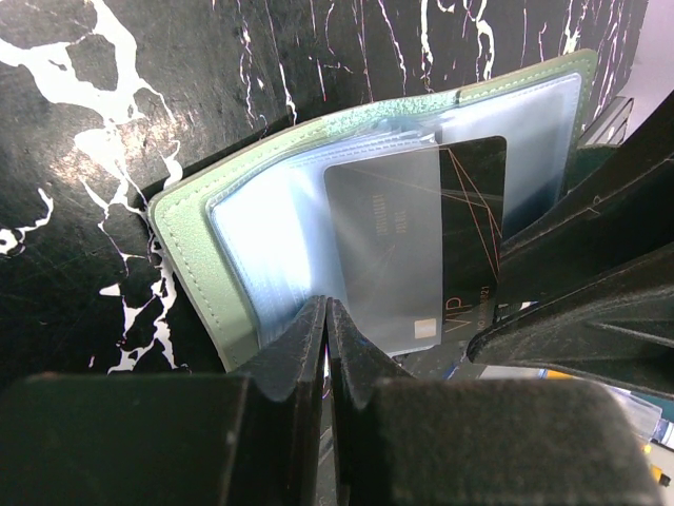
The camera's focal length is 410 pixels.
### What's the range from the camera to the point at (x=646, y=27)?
45.4cm

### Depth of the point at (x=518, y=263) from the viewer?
14.6cm

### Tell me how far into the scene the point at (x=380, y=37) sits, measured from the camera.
14.3cm

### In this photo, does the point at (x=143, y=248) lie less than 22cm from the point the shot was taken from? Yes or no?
Yes

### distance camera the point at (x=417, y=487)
2.8cm

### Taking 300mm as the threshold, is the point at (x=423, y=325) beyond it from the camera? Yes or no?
No

